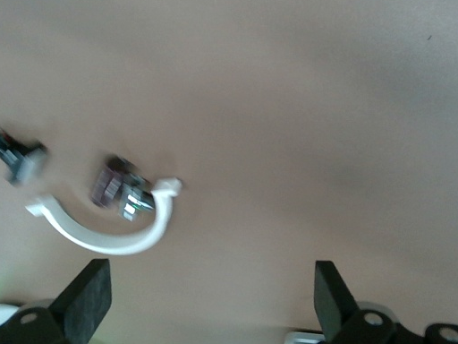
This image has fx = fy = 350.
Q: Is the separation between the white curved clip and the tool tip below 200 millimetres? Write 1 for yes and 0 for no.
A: 0
